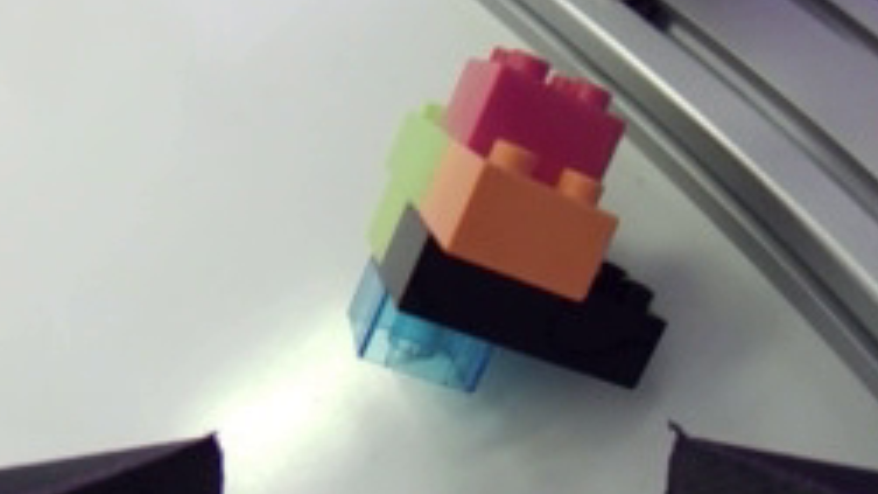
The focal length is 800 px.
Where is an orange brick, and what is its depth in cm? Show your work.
Pixel: (526, 225)
Endpoints: (494, 268), (533, 178)
Apparent size = √((533 - 494)² + (268 - 178)²) = 98 px
Actual size ≈ 1.9 cm
Distance from the camera = focal length × actual size / apparent size = 800 × 1.9 / 98 = 15.5 cm
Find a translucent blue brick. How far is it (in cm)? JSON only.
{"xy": [411, 345], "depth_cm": 19.0}
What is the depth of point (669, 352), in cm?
21.0
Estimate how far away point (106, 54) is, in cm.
34.2
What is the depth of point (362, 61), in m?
0.295
